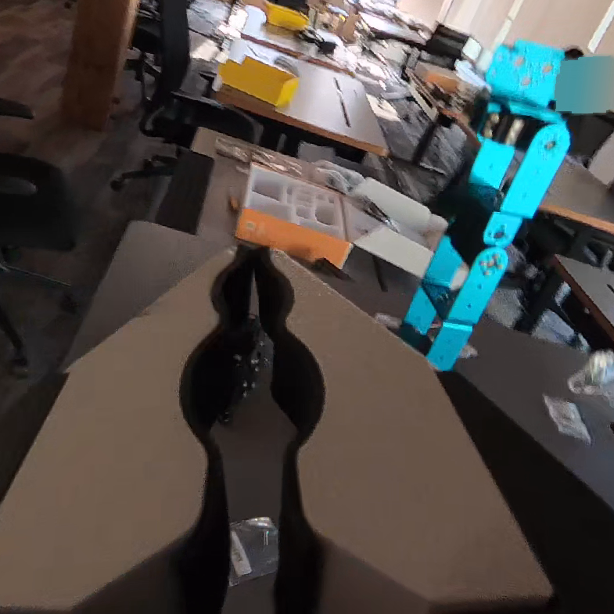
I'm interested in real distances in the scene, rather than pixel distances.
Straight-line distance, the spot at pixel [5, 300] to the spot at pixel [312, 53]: 109 inches.
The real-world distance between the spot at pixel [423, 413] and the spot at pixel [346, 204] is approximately 70 inches.
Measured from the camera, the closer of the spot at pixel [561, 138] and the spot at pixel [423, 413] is the spot at pixel [423, 413].
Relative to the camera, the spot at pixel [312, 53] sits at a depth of 162 inches.
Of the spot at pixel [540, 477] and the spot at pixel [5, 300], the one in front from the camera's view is the spot at pixel [540, 477].
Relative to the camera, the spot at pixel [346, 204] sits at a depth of 72 inches.
